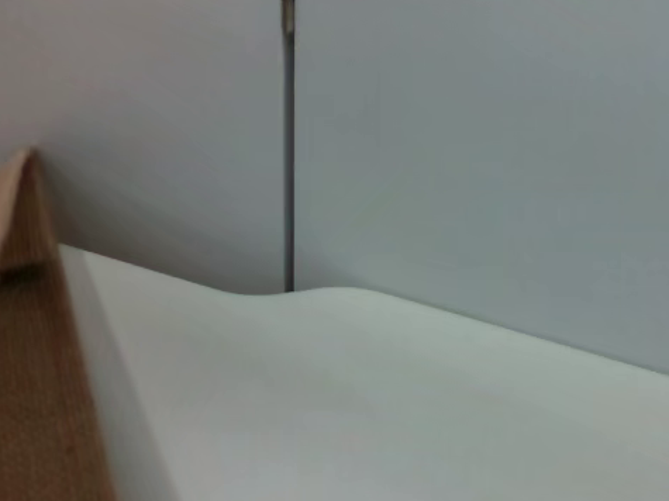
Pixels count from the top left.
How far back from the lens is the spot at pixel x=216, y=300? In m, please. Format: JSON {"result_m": 0.36}
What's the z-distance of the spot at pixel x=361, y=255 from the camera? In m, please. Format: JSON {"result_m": 0.36}
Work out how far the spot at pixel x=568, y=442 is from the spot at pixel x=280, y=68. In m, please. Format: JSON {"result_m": 0.17}
